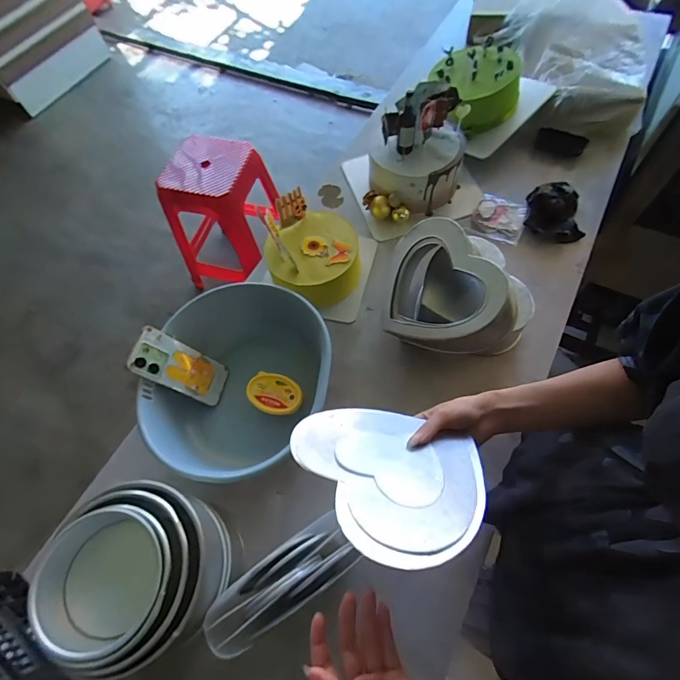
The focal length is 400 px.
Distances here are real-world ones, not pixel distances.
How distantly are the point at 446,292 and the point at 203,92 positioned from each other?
2139mm

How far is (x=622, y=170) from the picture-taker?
2.805 feet

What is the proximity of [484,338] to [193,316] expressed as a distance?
1.548ft

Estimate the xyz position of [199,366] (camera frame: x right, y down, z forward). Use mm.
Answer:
(-238, 45, 670)

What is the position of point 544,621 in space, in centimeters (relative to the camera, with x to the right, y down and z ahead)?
(19.2, 26.5, 37.3)

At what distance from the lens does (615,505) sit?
13.81 inches

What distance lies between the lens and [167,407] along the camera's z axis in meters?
0.624

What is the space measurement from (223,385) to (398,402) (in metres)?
0.307

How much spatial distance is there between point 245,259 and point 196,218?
8.09 inches

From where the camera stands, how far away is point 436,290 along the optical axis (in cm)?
74.2

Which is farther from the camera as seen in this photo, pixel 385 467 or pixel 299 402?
pixel 299 402

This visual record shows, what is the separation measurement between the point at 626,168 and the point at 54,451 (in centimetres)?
176.3

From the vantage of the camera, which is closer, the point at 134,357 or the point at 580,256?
the point at 134,357

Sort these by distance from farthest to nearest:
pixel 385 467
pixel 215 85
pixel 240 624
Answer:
pixel 215 85, pixel 240 624, pixel 385 467

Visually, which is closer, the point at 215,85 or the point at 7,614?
the point at 7,614

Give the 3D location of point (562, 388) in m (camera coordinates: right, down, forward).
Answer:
(0.243, 0.053, 0.435)

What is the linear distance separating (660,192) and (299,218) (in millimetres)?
729

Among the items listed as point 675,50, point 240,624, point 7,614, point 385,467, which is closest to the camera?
point 385,467

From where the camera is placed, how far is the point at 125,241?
1.821 meters

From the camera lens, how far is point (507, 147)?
2.947 ft

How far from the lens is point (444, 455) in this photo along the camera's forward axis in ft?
1.340

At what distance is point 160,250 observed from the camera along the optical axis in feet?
6.189

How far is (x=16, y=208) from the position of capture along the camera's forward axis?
5.632ft
